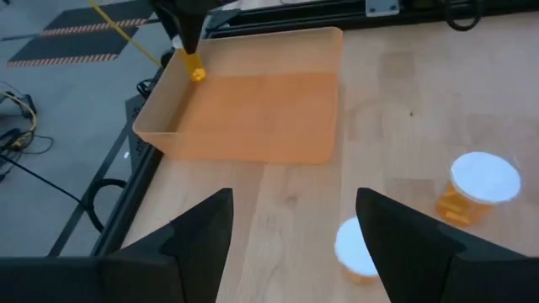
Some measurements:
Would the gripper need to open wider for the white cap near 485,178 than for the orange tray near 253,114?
No.
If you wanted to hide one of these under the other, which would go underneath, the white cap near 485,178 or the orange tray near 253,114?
The white cap.
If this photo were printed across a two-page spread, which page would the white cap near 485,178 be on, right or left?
Right.
